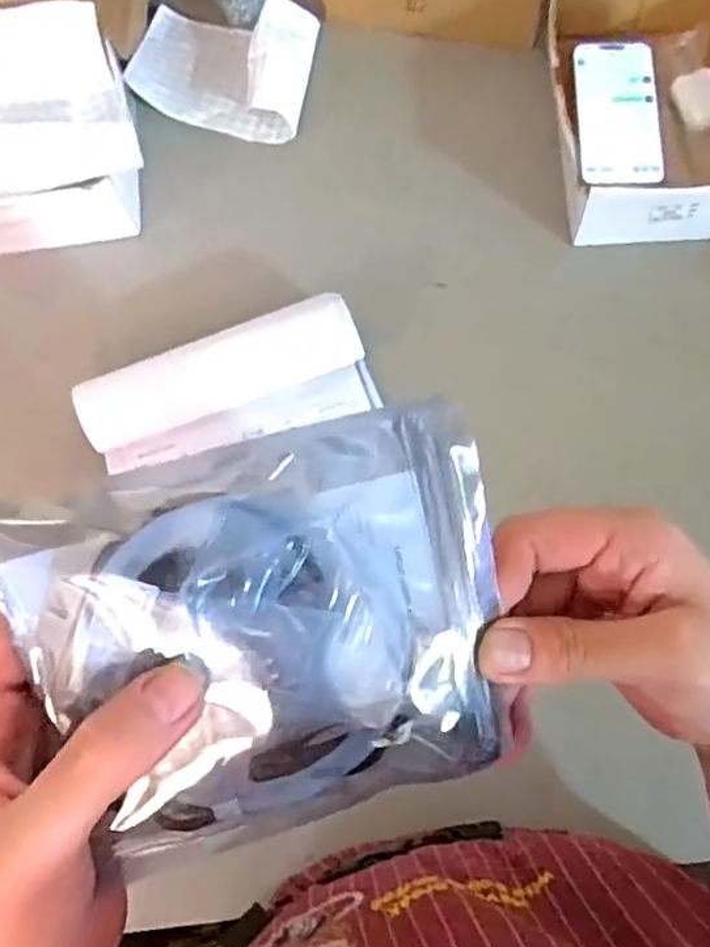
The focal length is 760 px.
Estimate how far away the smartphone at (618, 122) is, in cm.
67.4
